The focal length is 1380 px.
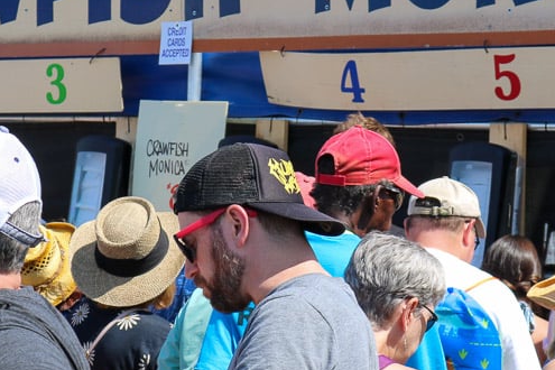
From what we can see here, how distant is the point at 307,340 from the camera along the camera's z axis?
275 centimetres

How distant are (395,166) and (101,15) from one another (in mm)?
6344

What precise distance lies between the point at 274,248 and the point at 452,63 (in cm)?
656

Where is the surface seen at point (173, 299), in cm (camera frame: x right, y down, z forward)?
(-41, 45, 540)

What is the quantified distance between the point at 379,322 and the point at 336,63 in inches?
248

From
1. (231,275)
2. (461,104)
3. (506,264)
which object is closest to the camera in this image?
(231,275)

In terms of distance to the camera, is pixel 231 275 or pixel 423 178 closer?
pixel 231 275

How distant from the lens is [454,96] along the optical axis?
9323 millimetres

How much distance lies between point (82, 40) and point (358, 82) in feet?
7.80

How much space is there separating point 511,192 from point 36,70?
13.3 ft

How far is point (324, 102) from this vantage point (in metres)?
9.81

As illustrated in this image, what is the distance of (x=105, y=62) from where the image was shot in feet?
34.8

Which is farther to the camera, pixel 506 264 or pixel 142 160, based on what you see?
pixel 142 160

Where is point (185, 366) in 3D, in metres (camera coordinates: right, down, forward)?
(-0.27, 0.53, 4.02)

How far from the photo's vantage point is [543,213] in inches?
357

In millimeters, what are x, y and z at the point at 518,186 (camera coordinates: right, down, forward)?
(1578, 11, 9036)

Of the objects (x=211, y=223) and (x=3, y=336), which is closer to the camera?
(x=3, y=336)

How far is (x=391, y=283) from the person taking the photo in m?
3.55

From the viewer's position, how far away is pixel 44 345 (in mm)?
2347

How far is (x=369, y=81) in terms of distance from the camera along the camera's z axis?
966cm

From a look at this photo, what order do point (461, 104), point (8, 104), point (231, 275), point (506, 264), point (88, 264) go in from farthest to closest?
1. point (8, 104)
2. point (461, 104)
3. point (506, 264)
4. point (88, 264)
5. point (231, 275)

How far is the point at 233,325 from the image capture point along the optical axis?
383 cm

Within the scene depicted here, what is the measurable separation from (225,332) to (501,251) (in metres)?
3.80
